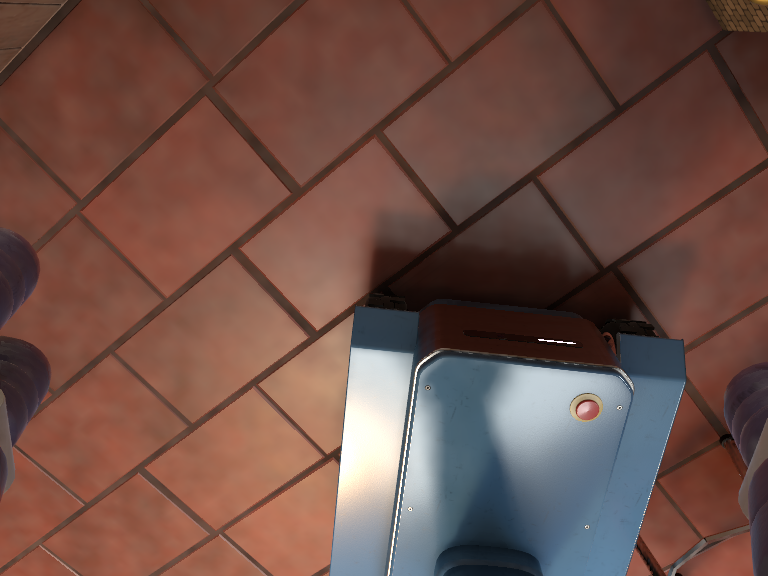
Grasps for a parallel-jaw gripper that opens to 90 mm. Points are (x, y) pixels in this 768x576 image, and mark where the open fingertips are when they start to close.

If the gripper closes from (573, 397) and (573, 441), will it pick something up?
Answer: No

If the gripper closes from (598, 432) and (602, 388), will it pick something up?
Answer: No

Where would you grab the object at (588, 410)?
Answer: [[568, 414], [603, 399]]

